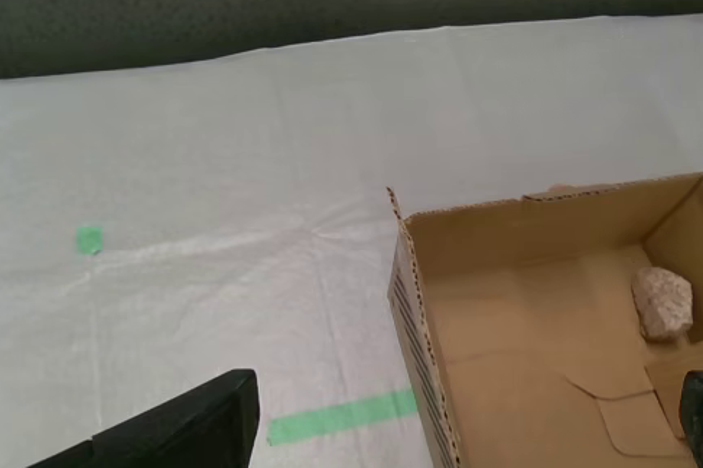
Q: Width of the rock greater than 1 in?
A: Yes.
